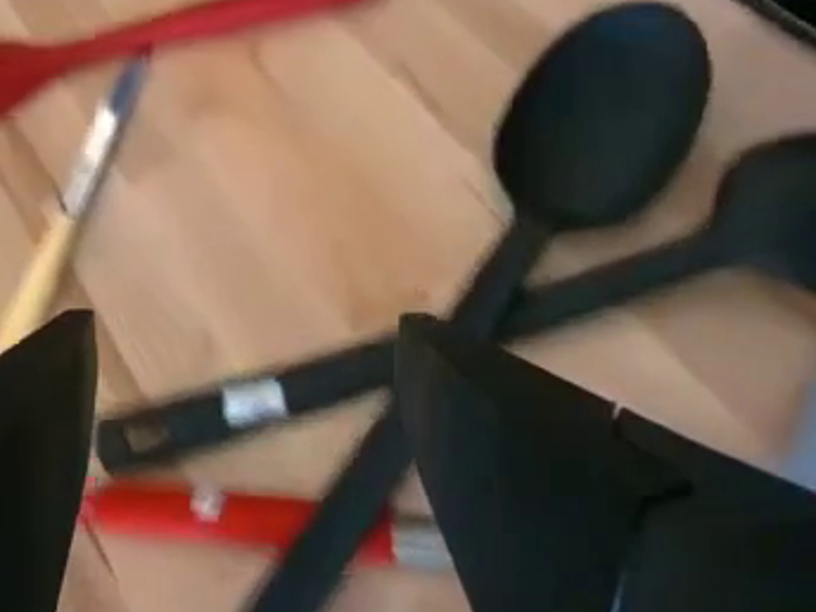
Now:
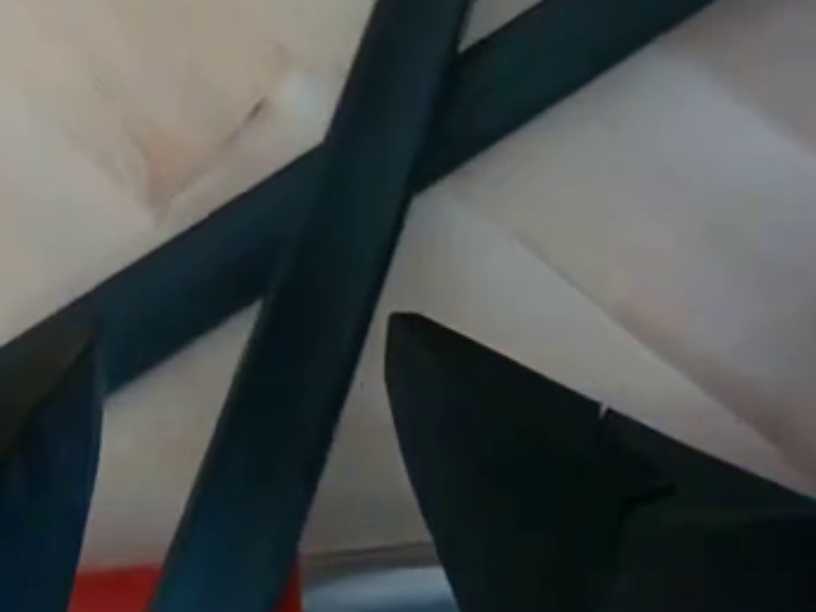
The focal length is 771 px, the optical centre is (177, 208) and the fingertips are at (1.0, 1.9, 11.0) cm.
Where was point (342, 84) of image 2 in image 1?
[462, 294]
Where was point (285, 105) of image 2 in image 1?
[435, 296]
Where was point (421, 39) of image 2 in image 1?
[503, 275]
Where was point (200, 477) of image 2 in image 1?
[339, 476]
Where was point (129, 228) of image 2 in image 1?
[336, 331]
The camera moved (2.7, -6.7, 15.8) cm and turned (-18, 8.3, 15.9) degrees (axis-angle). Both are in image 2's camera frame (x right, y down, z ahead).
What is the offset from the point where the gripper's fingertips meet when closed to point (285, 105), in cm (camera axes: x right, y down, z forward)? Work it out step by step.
Same point in image 1: (435, 296)
Lens distortion: small
Without the rotation = (435, 296) rotated by (18, -8.3, -15.9) degrees = (302, -4)
Parallax in y = -4 - 105 = -109 px
Pixels from centre = -4 - 208 = -212 px
Depth = (focal length * move down - pixels from centre * move ahead) / parallax = (771 * (-6.7) - (-212) * 15.8) / (-109) = (-5165.7 - (-3349.6)) / (-109) = -1816.1 / (-109) = 16.7 cm
Right of the camera = (x - centre x) * depth / focal length = (285 - 177) * 16.7 / 771 = 2.3 cm
Down from the camera = (y - centre y) * depth / focal length = (105 - 208) * 16.7 / 771 = -2.2 cm
From the fingertips = (right, down, depth) - fingertips = (2.3, -2.2, 16.7) - (1.0, 1.9, 11.0) = (1.3, -4.1, 5.7) cm
Between the fingers? no
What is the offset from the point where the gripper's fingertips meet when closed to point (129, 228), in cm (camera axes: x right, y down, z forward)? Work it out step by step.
Same point in image 1: (336, 331)
Lens distortion: small
Without the rotation = (336, 331) rotated by (18, -8.3, -15.9) degrees = (217, 57)
Parallax in y = 57 - 228 = -171 px
Pixels from centre = 57 - 208 = -151 px
Depth = (focal length * move down - pixels from centre * move ahead) / parallax = (771 * (-6.7) - (-151) * 15.8) / (-171) = (-5165.7 - (-2385.8)) / (-171) = -2779.9 / (-171) = 16.3 cm
Right of the camera = (x - centre x) * depth / focal length = (129 - 177) * 16.3 / 771 = -1.0 cm
Down from the camera = (y - centre y) * depth / focal length = (228 - 208) * 16.3 / 771 = 0.4 cm
From the fingertips = (right, down, depth) - fingertips = (-1.0, 0.4, 16.3) - (1.0, 1.9, 11.0) = (-2.0, -1.5, 5.3) cm
Between the fingers? no
